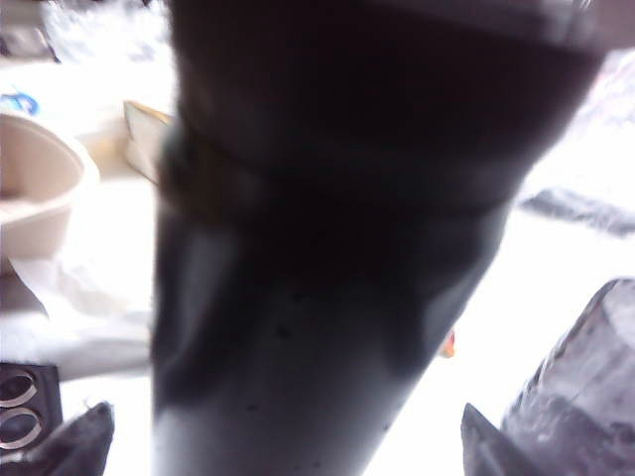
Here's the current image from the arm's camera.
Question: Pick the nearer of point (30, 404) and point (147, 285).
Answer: point (30, 404)

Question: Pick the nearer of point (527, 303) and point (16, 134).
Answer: point (16, 134)

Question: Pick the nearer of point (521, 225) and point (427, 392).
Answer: point (427, 392)

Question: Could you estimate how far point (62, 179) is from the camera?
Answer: approx. 25.8 cm

